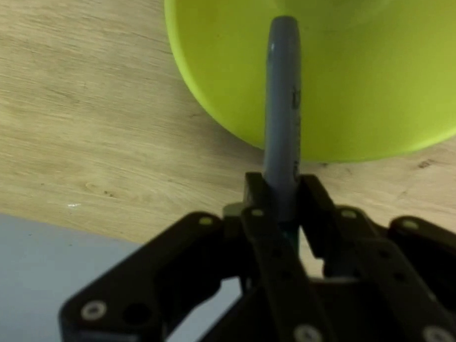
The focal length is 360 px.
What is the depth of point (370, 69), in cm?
21.7
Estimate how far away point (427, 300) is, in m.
0.078
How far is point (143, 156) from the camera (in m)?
0.342
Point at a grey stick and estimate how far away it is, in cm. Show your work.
Position in the image: (283, 93)
Opposite edges: (265, 119), (300, 120)
Span in the image = √((300 − 265)² + (120 − 119)²) = 35 px
Actual span ≈ 1.4 cm
Depth = focal length × actual span / span in the image = 360 × 1.4 / 35 = 14.4 cm
